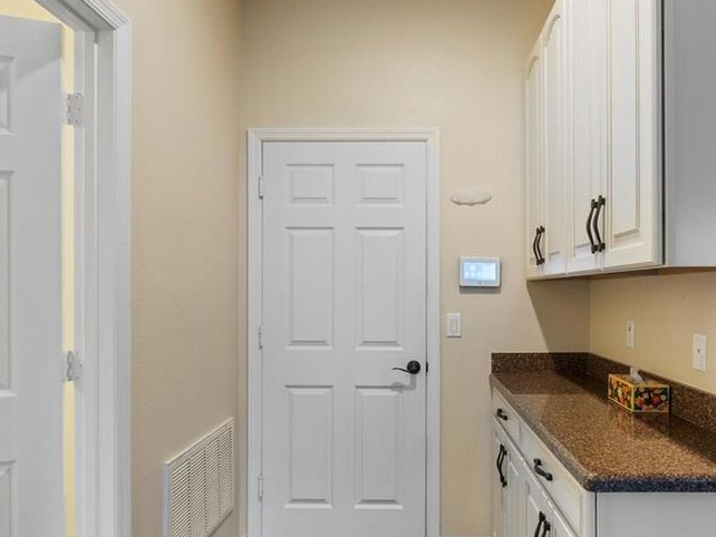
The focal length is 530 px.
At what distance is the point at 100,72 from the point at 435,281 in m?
1.68

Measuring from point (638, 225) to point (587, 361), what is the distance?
59.6 inches

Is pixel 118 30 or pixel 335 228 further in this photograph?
pixel 335 228

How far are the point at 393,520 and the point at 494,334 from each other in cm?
111

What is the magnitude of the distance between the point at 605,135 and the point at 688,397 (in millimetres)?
891

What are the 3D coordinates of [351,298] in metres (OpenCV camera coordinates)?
(-0.02, 0.16, 2.79)

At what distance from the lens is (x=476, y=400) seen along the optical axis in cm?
268

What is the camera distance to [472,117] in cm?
281

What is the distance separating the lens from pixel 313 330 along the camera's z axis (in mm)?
2804

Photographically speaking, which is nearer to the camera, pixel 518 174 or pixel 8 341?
pixel 8 341

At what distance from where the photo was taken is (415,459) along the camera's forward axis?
8.81ft

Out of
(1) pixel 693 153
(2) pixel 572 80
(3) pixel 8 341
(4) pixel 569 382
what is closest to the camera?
(1) pixel 693 153

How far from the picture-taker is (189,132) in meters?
2.30

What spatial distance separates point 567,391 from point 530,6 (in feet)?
6.56

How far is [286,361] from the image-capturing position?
281 centimetres

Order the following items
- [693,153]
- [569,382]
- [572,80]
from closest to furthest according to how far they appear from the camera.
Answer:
[693,153] < [572,80] < [569,382]

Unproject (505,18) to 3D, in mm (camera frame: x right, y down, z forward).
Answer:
(783, -1294, 2837)

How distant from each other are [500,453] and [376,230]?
50.4 inches

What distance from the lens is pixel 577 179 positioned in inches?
72.7

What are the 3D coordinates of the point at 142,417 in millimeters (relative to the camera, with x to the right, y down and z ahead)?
(-720, 508, 1819)

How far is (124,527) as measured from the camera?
164 cm

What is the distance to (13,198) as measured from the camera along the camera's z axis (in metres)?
1.59
